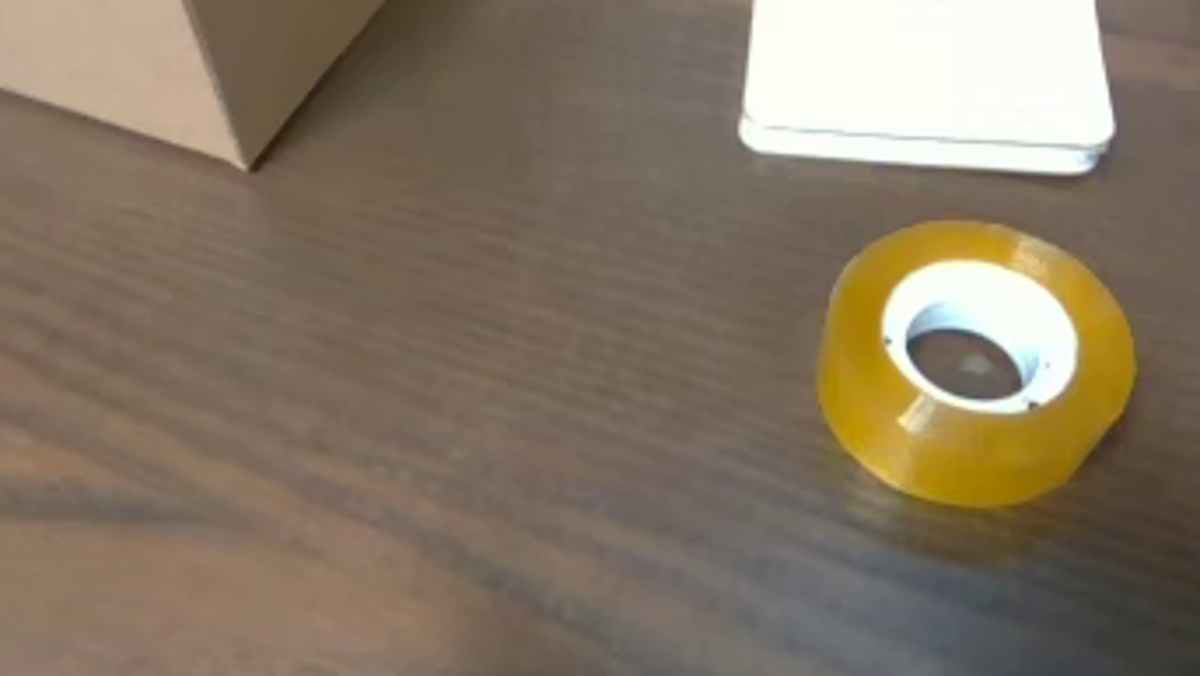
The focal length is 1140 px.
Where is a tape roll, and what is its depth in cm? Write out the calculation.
Location: (953, 278)
Opposite edges: (827, 329), (1123, 403)
Apparent span = sqrt((1123 - 827)^2 + (403 - 329)^2) = 305 px
True span: about 5.4 cm
Depth = focal length * true span / apparent span = 1140 * 5.4 / 305 = 20.2 cm
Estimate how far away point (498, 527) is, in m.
0.217
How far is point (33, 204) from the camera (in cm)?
27.3
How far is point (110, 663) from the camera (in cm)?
20.8
